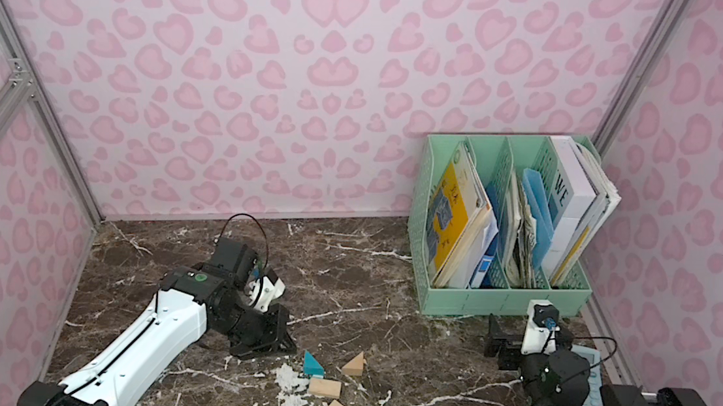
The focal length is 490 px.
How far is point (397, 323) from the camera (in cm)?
103.8
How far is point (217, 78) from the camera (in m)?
0.994
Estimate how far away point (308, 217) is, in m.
1.242
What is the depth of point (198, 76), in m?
0.990
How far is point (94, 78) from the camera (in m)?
0.991
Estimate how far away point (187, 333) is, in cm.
57.8
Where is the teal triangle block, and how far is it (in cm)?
(313, 367), 94.9 cm
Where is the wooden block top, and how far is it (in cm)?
(318, 387), 93.4 cm
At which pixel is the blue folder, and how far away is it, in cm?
(537, 200), 91.1 cm
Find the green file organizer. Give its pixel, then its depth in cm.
(508, 225), 93.3 cm
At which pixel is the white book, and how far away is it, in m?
(595, 198), 0.898 m
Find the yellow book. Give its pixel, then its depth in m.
(458, 203), 0.986 m
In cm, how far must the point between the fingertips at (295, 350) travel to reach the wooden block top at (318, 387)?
15.2
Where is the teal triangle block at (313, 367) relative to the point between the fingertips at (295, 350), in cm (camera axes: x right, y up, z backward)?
3.2, -5.7, -12.8
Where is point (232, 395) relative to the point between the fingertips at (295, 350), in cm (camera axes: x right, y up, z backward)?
-12.3, -10.9, -11.4
